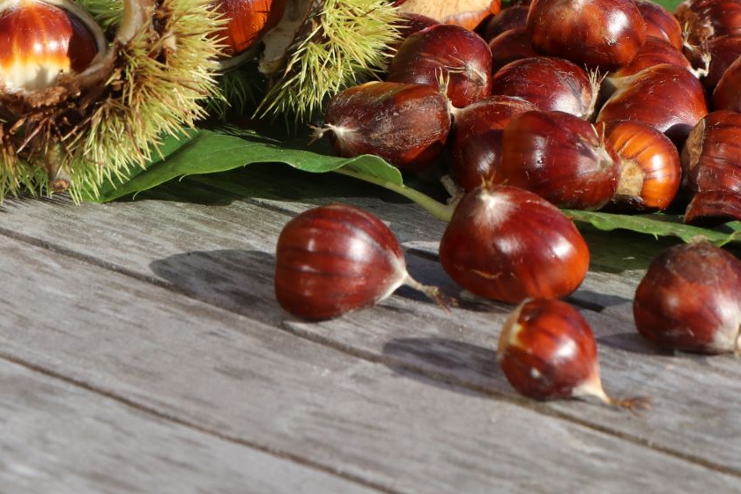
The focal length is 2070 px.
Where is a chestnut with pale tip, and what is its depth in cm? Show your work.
Pixel: (338, 263)
Edges: (275, 263), (438, 290)
Size in the image = √((438 − 275)² + (290 − 263)²) = 165 px
True size ≈ 3.2 cm
Distance from the camera = focal length × true size ÷ size in the image = 2070 × 3.2 ÷ 165 = 40.1 cm
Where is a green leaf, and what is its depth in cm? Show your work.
Pixel: (242, 153)
Edges: (102, 190), (396, 169)
Size in the image = √((396 − 102)² + (190 − 169)²) = 295 px
True size ≈ 6.3 cm
Distance from the camera = focal length × true size ÷ size in the image = 2070 × 6.3 ÷ 295 = 44.2 cm
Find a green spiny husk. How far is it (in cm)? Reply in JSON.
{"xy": [77, 136], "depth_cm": 42.8}
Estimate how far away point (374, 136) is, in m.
0.449
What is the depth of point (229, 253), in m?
0.433
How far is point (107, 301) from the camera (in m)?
0.413
